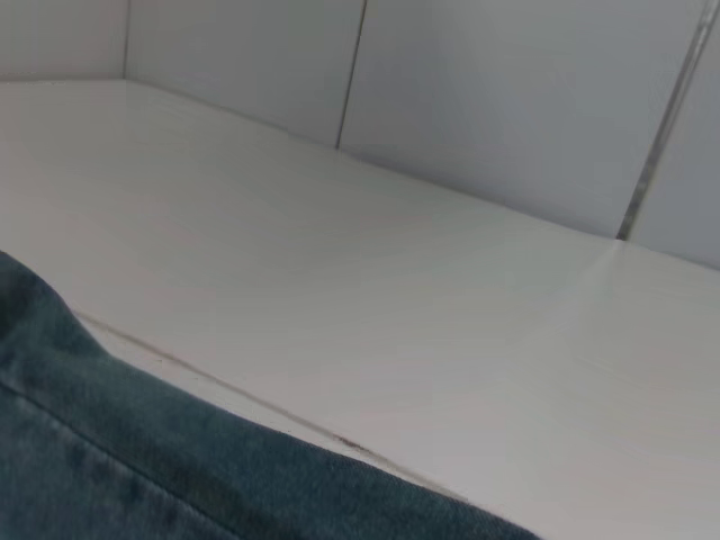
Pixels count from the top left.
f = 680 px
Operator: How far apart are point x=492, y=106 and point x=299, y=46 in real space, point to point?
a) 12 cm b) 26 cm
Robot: b
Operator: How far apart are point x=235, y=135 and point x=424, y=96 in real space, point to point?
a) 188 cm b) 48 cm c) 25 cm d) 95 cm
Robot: c
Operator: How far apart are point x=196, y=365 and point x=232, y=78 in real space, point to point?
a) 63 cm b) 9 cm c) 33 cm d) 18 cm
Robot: a
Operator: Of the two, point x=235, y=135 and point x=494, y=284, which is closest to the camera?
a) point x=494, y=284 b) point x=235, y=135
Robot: a
